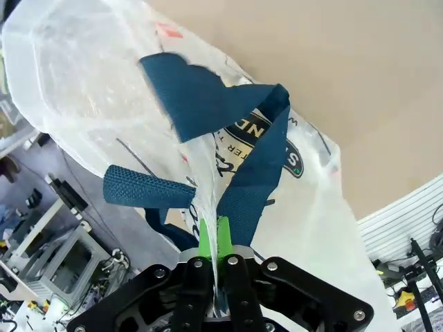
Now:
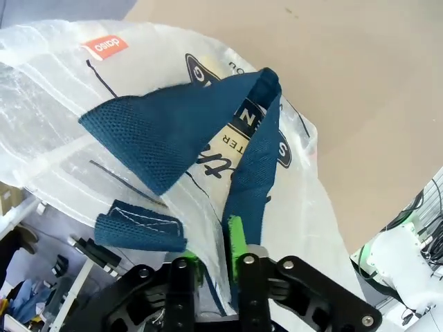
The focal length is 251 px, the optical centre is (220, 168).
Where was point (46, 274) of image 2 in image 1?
[20, 204]
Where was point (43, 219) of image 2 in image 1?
[27, 154]
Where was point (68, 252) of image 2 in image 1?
[43, 188]
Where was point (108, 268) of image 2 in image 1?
[75, 211]
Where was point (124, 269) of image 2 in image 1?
[89, 215]
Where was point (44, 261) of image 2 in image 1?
[20, 192]
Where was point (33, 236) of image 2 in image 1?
[15, 167]
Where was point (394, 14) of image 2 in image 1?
[316, 91]
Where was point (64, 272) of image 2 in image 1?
[36, 205]
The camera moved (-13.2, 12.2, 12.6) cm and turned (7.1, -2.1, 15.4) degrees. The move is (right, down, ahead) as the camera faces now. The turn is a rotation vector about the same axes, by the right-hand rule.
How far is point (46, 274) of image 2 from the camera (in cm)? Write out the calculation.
Same point in image 1: (20, 204)
Lens distortion: too large to triangulate
Depth ≈ 194.2 cm
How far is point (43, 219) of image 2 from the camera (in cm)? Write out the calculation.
Same point in image 1: (27, 154)
Lens distortion: too large to triangulate
Depth ≈ 163.0 cm
